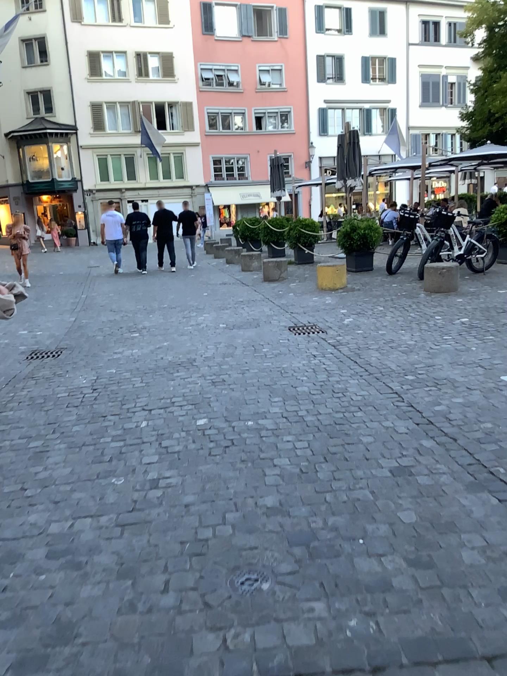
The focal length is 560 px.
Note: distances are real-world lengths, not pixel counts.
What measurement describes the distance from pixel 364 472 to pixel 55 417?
226cm

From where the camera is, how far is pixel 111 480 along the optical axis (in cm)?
284

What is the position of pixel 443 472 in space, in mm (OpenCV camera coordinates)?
(923, 686, 2713)

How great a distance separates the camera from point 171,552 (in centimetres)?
217

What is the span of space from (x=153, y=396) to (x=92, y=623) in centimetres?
248

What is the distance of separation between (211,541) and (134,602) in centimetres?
41

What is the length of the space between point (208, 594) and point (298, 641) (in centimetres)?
38

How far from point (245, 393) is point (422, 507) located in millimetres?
1950

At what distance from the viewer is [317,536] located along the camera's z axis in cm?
221

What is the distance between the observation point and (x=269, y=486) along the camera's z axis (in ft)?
8.73

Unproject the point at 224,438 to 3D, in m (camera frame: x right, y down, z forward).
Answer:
(-0.16, 0.63, 3.31)

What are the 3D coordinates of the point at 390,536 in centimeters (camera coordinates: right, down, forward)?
(54, 80, 218)

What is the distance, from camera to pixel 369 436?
3.23 m

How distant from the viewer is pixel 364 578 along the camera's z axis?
193 cm

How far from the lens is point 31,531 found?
7.95ft

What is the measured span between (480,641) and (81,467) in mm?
2120

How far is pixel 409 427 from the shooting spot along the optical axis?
131 inches

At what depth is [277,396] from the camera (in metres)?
4.05
